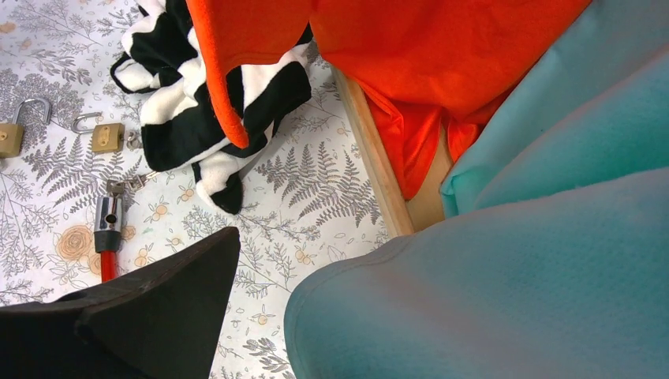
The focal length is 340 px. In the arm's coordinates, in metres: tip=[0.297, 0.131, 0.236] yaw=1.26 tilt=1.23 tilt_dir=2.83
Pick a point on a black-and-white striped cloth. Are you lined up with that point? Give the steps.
Black-and-white striped cloth: at (158, 67)
Going straight down, the gripper lands at: (339, 285)
Offset right in the image: about -0.195 m
Offset up in the image: about 0.224 m
Image right, in the arm's axes = (cos(yaw), sin(yaw)) = (cos(1.26), sin(1.26)) = (0.306, 0.952)
Image up, in the arm's axes = (-sin(yaw), cos(yaw)) = (-0.952, 0.306)
Move = offset right * image right + offset up * image up = -0.195 * (0.306, 0.952) + 0.224 * (-0.952, 0.306) = (-0.273, -0.117) m
Target = tip + move = (0.297, 0.131) + (-0.273, -0.117) = (0.024, 0.014) m
Distance to move = sqrt((-0.273)^2 + (-0.117)^2) = 0.297 m
Lined up (within 0.02 m)? 0.297 >= 0.02, so no
